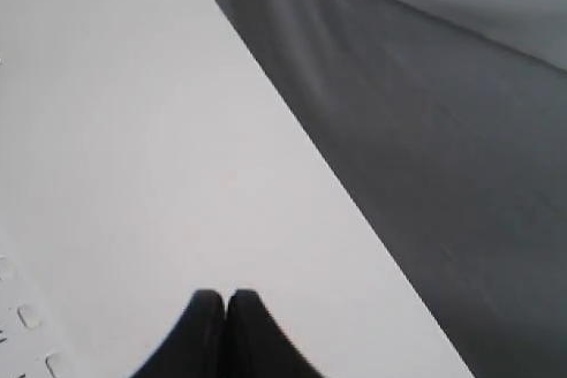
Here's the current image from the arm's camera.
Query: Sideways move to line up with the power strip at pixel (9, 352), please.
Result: Left by 5.8 in
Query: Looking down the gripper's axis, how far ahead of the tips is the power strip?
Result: 9.6 in
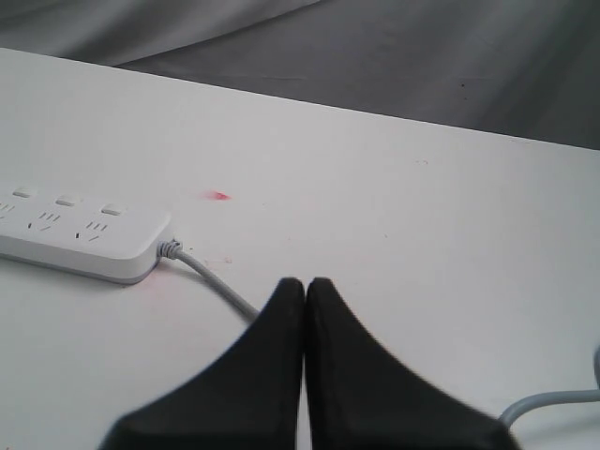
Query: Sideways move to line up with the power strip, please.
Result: Left by 6.6 in
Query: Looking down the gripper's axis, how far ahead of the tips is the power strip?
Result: 9.3 in
